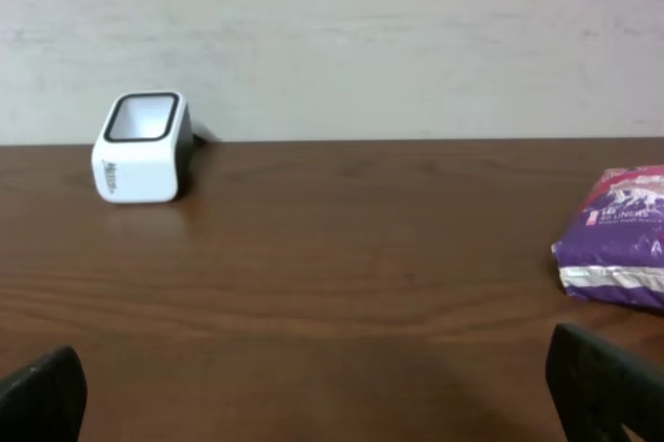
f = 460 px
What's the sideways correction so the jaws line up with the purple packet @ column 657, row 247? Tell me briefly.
Roughly 22.1 cm right for the purple packet @ column 657, row 247.

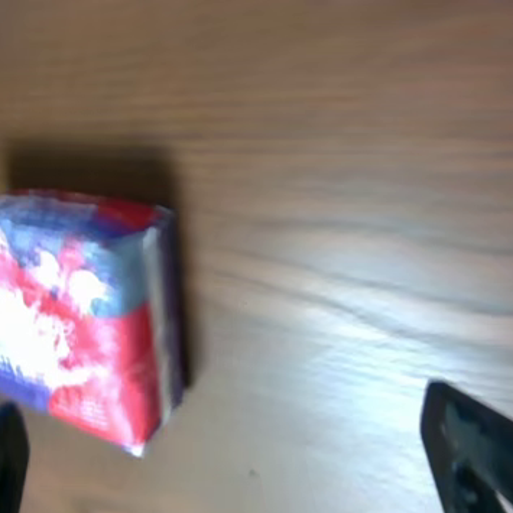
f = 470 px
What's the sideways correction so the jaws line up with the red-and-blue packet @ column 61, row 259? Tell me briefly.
Roughly 6.8 cm left for the red-and-blue packet.

